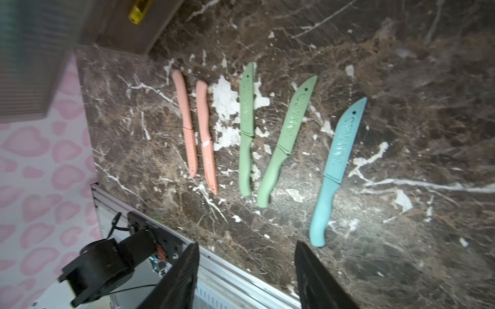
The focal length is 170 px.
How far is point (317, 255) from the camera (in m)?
0.234
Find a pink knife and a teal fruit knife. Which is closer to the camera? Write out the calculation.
Pink knife: pixel (178, 77), depth ≈ 27.7 cm
Teal fruit knife: pixel (348, 126), depth ≈ 18.1 cm
Comparison: 18.1 < 27.7
Closer to the camera: teal fruit knife
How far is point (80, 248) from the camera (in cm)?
57.0
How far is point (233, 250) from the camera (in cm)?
31.0
